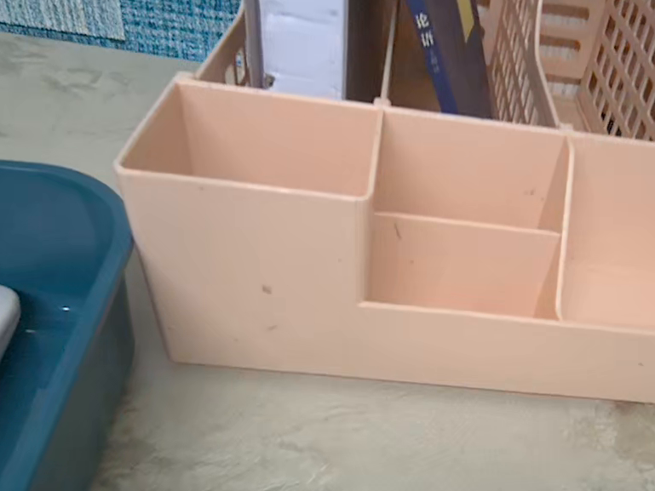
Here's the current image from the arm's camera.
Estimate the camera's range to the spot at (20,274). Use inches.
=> 11.1 inches
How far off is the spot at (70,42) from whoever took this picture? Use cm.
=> 54.0 centimeters
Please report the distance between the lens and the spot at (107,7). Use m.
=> 0.536 meters
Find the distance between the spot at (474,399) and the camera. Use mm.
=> 249 millimeters
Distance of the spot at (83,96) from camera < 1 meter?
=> yep
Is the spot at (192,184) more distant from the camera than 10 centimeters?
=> yep
